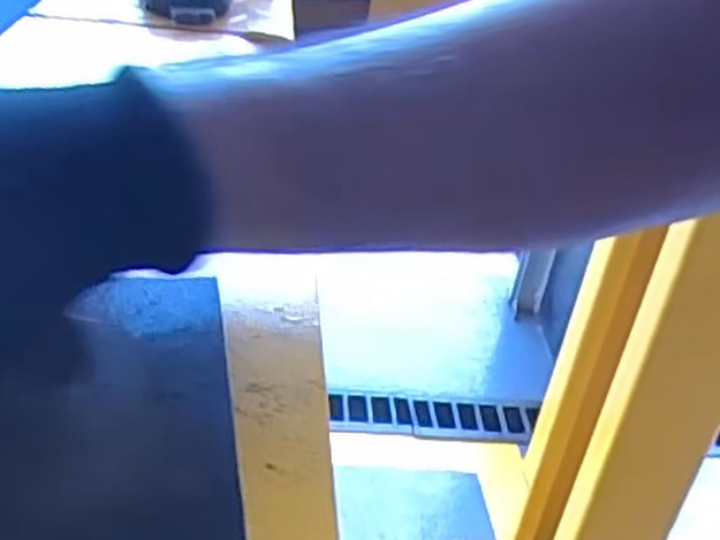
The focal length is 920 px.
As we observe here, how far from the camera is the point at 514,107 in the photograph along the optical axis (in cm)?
26.8

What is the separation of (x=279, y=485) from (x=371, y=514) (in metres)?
1.65

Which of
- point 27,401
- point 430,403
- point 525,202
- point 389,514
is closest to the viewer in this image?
point 27,401

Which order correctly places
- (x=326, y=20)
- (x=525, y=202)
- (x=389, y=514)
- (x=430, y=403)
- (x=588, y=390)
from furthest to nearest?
(x=430, y=403) > (x=389, y=514) > (x=588, y=390) > (x=326, y=20) > (x=525, y=202)

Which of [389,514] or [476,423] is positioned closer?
[389,514]

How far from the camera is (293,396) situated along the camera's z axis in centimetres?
26.6

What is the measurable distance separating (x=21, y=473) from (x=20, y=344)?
3.4 cm

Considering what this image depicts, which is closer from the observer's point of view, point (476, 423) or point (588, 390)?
point (588, 390)

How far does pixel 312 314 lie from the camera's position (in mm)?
301

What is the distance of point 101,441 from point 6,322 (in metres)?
0.04

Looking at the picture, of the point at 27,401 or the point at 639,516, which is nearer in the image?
the point at 27,401

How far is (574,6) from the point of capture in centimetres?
30.4

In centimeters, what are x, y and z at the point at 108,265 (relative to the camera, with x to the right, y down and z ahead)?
(-6.5, -0.1, 23.1)

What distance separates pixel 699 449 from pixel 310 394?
3.739ft

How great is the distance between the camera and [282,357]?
0.922ft

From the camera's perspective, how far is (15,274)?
0.22 metres

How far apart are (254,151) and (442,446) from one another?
186.8 cm

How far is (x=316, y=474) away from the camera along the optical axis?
0.24 m

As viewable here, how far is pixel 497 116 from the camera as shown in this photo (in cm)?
26.4

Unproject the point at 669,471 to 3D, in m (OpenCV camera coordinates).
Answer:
(0.419, 0.274, 1.299)

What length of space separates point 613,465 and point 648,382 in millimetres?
147

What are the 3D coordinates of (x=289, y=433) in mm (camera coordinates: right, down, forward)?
(-19, 45, 252)

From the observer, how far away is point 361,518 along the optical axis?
181.1cm
